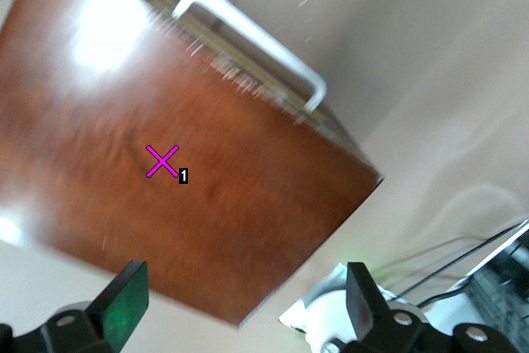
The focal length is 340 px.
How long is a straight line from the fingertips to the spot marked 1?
17.6 centimetres
